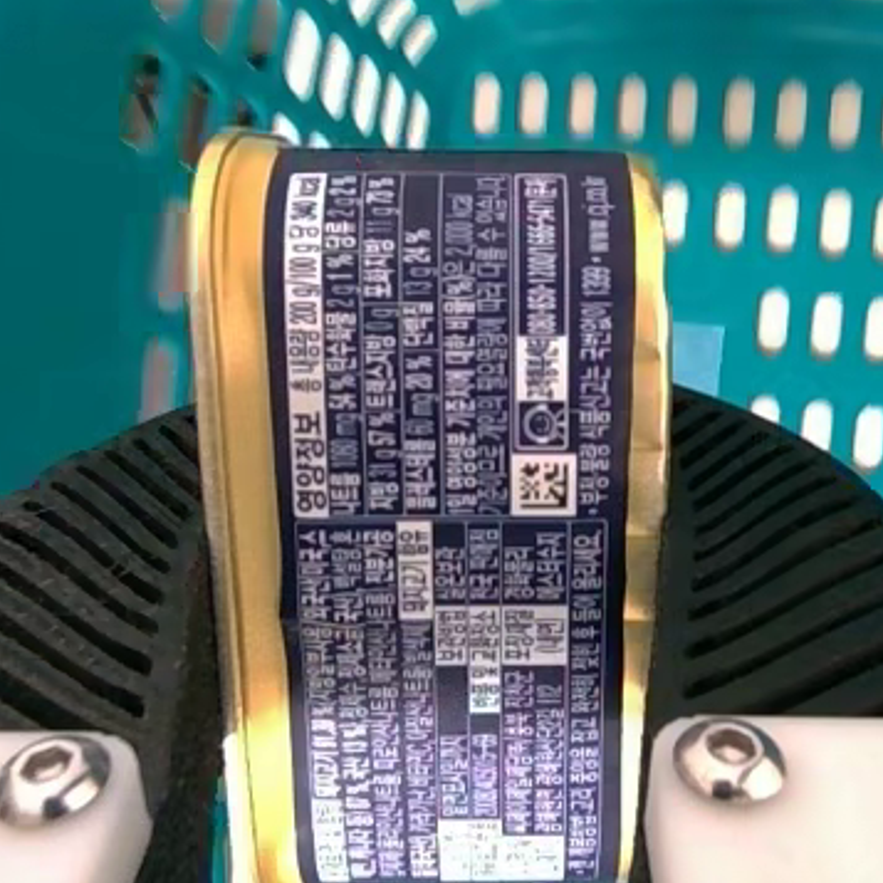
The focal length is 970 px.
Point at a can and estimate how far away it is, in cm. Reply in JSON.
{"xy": [429, 330], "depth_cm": 10.0}
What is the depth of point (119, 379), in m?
0.213
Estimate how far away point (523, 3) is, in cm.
32.9
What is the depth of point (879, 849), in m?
0.061
